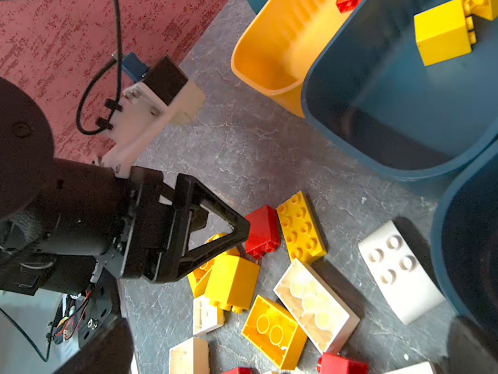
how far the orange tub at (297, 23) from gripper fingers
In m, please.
0.410 m.
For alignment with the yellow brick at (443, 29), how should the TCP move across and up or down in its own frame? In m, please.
Right: 0.138 m; up: 0.054 m.
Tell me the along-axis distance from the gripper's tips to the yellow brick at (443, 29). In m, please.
0.223 m.
